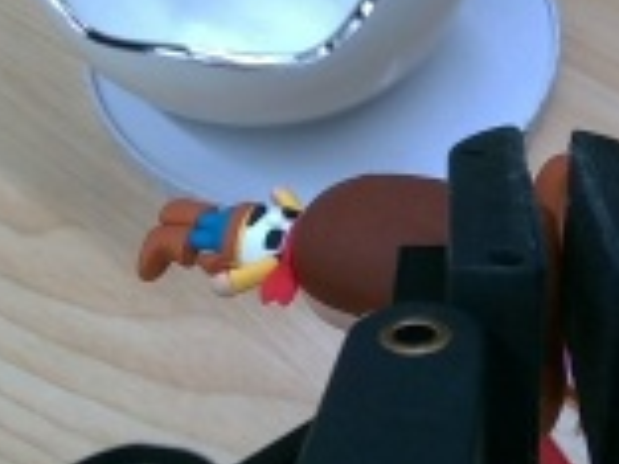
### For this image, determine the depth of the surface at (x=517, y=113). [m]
0.283

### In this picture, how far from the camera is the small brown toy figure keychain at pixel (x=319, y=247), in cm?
12.5

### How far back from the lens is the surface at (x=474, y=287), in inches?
3.1

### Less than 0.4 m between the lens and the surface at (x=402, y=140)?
Yep.

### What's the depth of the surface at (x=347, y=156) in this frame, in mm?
280

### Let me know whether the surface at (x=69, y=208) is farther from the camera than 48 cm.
Nope.

